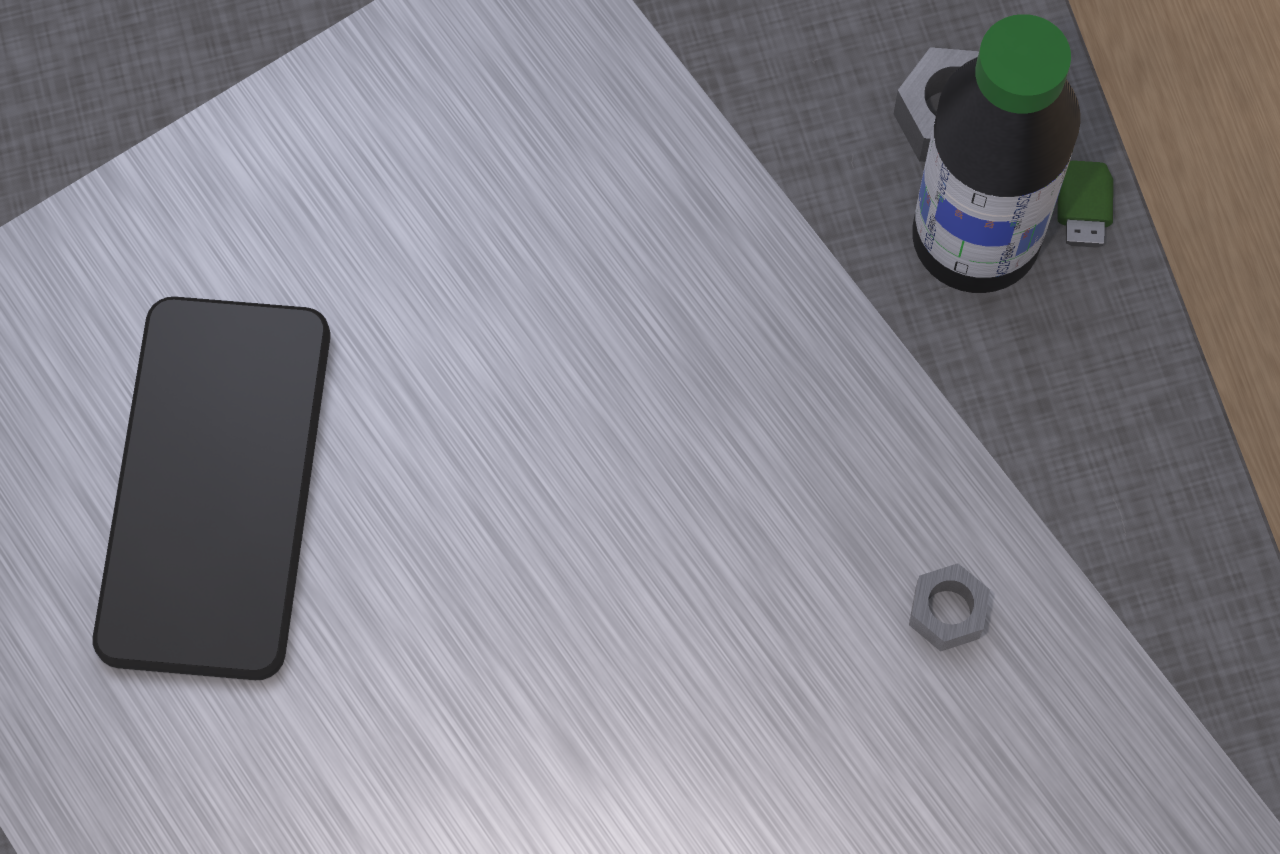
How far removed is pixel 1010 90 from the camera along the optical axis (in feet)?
2.84

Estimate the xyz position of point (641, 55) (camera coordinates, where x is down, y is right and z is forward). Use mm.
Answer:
(-145, 1, 1033)

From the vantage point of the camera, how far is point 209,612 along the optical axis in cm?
94.9

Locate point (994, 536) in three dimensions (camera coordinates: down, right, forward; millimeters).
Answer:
(40, 129, 964)

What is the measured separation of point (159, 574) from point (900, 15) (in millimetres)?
358

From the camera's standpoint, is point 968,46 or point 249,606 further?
point 968,46

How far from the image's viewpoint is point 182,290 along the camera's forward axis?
1.00 m

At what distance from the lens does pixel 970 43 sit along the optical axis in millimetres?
1033

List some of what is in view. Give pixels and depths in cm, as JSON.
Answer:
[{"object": "nut", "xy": [958, 585], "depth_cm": 94.8}, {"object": "bottle", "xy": [997, 157], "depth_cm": 89.7}]

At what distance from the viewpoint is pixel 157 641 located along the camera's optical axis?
94.5 centimetres

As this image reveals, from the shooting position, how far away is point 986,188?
2.997 ft

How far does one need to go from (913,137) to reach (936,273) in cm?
5.5

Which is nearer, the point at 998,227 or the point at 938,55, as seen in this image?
the point at 998,227

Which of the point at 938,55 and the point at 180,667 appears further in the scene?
the point at 938,55

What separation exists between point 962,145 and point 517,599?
0.23 meters

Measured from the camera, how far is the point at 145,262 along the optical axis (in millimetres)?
1004

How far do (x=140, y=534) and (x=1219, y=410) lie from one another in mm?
398

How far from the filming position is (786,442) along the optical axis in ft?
3.21
